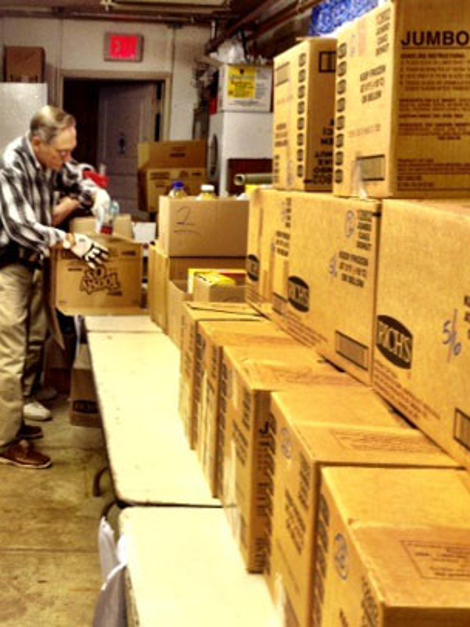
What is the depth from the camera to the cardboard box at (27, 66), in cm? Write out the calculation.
Opposite edges: (3, 64), (46, 64)
Real size across the view ≈ 31.9 cm
Apparent size = 46 − 3 = 43 px
Focal length ≈ 880 px
Distance from the camera = focal length × real size / apparent size = 880 × 31.9 / 43 = 652.8 cm
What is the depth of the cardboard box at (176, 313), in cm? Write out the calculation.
Opposite edges: (179, 279), (177, 347)
Real size across the view ≈ 23.2 cm
Apparent size = √((179 − 177)² + (347 − 279)²) = 68 px
Distance from the camera = focal length × real size / apparent size = 880 × 23.2 / 68 = 300.2 cm
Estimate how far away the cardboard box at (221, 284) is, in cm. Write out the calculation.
Opposite edges: (191, 286), (244, 286)
Real size across the view ≈ 15.6 cm
Apparent size = 244 − 191 = 53 px
Distance from the camera = focal length × real size / apparent size = 880 × 15.6 / 53 = 259.0 cm
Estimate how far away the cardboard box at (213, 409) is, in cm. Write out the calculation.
Opposite edges: (291, 338), (212, 494)
Real size across the view ≈ 35.4 cm
Apparent size = √((291 − 212)² + (494 − 338)²) = 175 px
Distance from the camera = focal length × real size / apparent size = 880 × 35.4 / 175 = 178.0 cm
